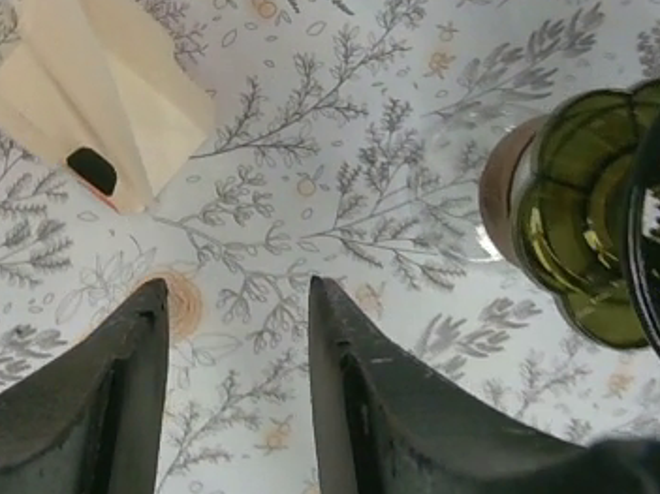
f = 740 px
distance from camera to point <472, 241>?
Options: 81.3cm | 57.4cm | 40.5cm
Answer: 40.5cm
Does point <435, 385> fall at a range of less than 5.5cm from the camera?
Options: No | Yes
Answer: No
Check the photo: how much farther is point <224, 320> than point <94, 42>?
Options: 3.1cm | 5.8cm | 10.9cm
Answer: 10.9cm
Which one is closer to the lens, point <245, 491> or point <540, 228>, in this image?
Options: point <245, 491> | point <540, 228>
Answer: point <540, 228>
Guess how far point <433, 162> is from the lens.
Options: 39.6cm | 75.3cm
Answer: 39.6cm
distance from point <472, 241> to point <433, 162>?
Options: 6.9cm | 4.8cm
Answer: 4.8cm
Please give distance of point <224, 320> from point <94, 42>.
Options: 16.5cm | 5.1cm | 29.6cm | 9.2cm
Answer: 16.5cm
